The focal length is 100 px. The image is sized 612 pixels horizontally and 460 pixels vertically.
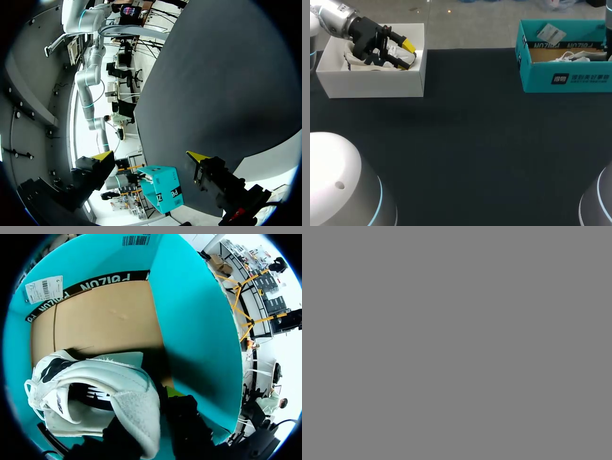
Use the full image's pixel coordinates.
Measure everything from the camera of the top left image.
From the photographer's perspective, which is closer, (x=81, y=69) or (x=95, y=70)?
(x=95, y=70)

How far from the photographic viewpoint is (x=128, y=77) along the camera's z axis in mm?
3065

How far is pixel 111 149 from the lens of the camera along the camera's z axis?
2.940 m

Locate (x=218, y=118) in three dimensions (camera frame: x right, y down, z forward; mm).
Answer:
(226, 8, 272)

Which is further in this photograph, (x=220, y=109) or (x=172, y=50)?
(x=172, y=50)

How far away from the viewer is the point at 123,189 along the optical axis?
2.157 metres

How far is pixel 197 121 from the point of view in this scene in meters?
0.364

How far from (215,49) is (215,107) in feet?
0.674

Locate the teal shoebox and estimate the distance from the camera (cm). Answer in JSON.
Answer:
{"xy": [163, 188], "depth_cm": 43.6}

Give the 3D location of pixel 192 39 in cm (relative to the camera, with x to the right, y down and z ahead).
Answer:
(18.3, -32.6, 30.0)

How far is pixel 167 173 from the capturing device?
48.6 cm

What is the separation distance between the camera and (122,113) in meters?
2.357

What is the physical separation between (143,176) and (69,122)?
306.8 cm

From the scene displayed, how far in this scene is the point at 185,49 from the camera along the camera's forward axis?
35.8cm

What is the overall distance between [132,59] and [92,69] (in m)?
4.418

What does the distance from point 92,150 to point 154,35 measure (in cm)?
335.9

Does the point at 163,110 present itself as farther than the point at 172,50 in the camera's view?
Yes

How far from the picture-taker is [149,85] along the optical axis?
755 millimetres
